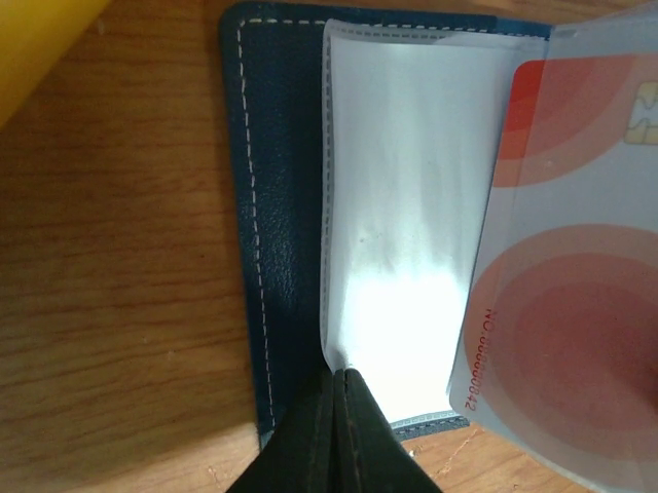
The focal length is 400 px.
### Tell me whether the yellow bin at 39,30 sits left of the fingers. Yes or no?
Yes.

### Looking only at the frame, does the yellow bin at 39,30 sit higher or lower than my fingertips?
Higher.

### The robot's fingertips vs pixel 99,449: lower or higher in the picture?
Higher.

